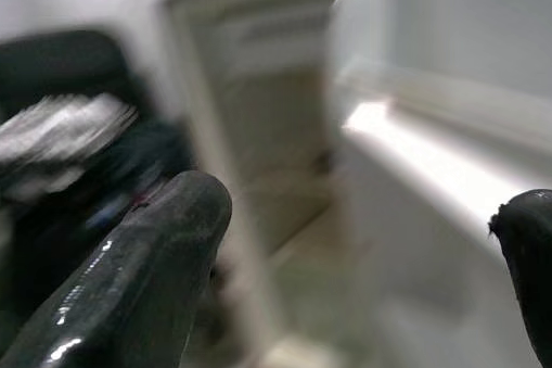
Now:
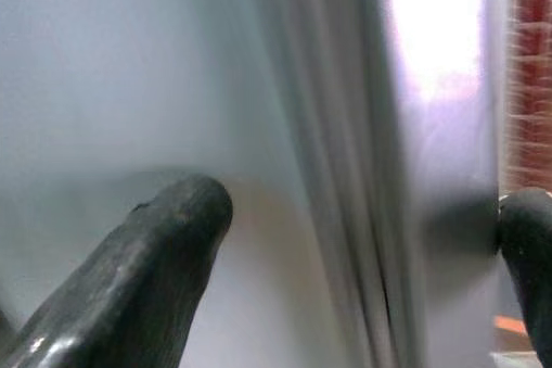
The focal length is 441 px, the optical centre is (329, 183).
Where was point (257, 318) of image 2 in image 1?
out of view
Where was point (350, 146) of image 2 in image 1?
out of view
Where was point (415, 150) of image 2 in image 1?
out of view
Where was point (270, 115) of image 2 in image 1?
out of view
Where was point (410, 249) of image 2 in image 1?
out of view
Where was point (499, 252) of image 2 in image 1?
on the gripper
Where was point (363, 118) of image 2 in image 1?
out of view
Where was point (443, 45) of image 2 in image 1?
out of view
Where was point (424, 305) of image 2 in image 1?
out of view
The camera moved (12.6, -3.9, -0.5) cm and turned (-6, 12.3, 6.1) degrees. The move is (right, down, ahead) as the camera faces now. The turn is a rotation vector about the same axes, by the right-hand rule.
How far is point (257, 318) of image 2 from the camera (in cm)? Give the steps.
Match in image 1: out of view, so can't triangulate
Depth by eye ≈ 11.9 cm
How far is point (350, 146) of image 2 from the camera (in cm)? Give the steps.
Match in image 1: out of view, so can't triangulate
Depth by eye ≈ 8.4 cm
